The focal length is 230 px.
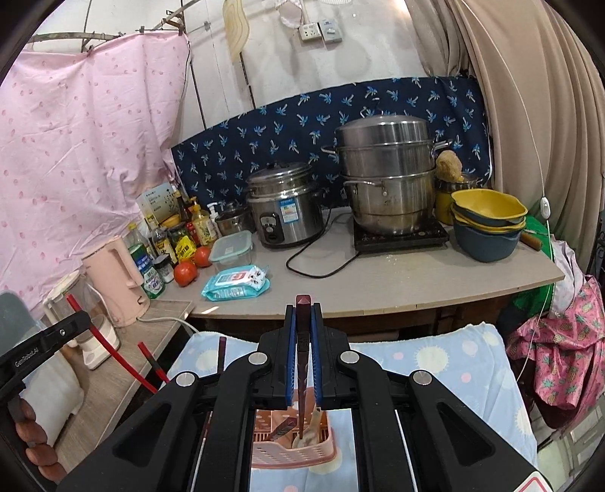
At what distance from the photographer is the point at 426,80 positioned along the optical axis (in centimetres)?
63.5

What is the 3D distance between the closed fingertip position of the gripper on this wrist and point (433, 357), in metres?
0.35

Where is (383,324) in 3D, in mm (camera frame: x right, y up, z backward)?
(204, -180, -561)

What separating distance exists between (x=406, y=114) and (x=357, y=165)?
441 millimetres

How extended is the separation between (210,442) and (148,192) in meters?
1.14

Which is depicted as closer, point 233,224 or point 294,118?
point 294,118

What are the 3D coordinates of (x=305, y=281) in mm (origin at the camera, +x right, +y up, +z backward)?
(3, -70, -611)

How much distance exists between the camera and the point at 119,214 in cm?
71.0

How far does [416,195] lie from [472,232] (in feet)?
0.58

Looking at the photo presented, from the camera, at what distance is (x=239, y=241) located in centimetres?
77.9

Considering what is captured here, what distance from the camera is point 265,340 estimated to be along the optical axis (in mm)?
91

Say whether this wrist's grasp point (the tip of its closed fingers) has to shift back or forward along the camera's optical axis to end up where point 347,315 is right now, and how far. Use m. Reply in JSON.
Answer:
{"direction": "forward", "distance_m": 0.357}

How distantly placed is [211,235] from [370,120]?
2.490 ft

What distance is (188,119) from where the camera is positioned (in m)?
0.97

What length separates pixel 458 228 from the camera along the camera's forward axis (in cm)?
53.0

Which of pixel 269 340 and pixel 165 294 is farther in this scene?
pixel 165 294

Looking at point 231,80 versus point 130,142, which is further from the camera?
point 231,80

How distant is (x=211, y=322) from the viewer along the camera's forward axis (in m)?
0.59

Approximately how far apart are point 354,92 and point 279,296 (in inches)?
30.71

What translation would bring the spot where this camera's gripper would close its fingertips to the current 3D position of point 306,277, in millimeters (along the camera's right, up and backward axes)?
(4, -26, -493)

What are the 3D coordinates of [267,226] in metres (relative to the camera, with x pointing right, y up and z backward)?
(-0.118, 0.092, -0.749)

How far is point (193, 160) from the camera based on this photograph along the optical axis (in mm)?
993

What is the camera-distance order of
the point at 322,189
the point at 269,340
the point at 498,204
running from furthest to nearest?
the point at 322,189
the point at 498,204
the point at 269,340

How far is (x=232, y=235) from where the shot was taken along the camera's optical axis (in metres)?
0.84

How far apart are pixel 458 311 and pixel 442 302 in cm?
24.5

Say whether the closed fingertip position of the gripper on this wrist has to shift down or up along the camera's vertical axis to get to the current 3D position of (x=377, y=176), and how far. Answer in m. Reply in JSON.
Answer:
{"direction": "up", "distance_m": 0.230}

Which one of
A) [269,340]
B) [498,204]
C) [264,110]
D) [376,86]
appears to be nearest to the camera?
[269,340]
